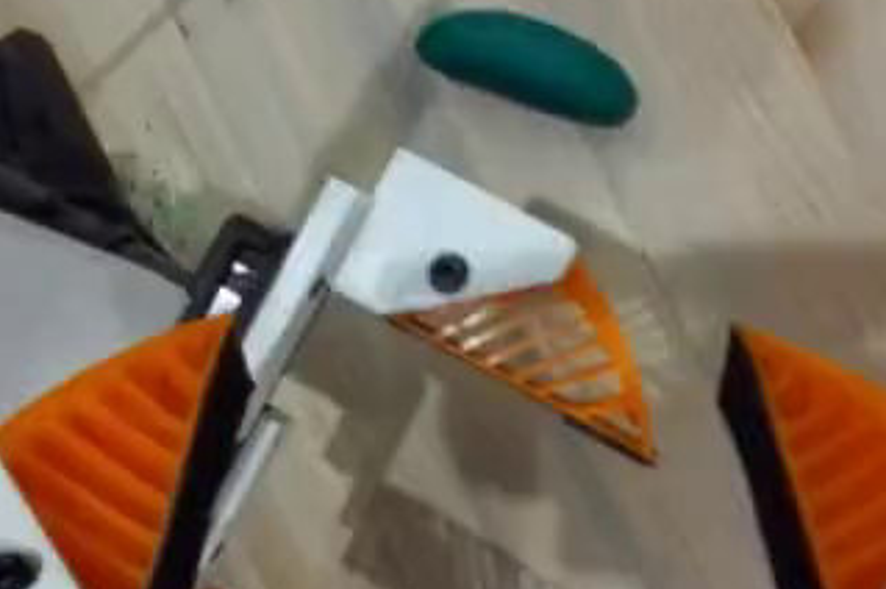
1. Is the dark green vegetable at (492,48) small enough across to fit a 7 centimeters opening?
Yes.
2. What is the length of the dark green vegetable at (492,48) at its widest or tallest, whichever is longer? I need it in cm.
8.8 centimeters.
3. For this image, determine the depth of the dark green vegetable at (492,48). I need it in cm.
39.2 centimeters.
